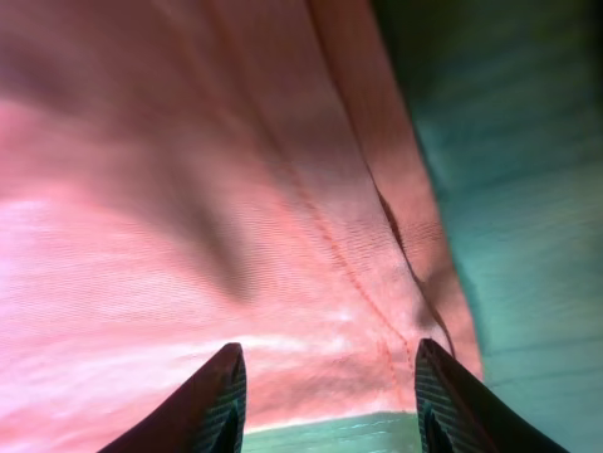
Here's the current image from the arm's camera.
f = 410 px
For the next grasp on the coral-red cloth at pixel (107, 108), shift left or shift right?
From what I can see, left.
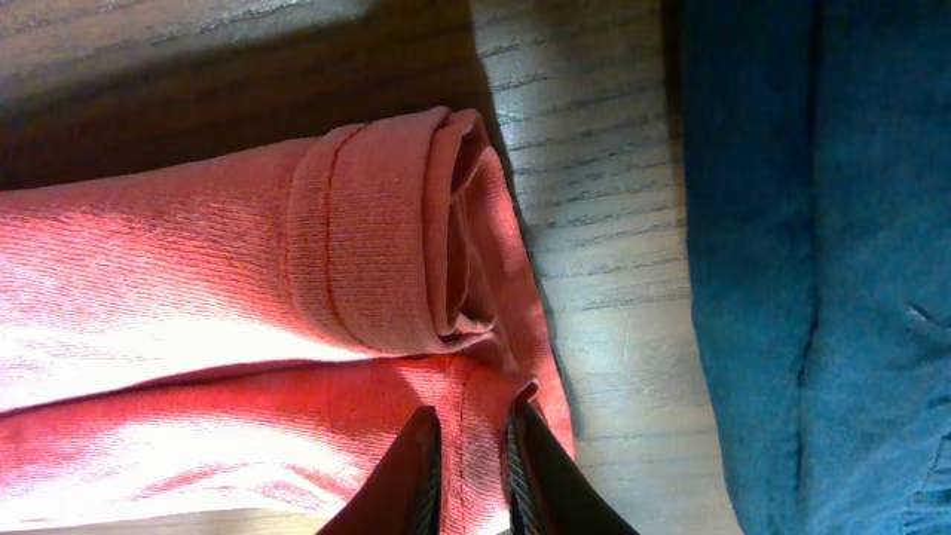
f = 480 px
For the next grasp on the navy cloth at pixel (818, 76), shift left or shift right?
From what I can see, right.
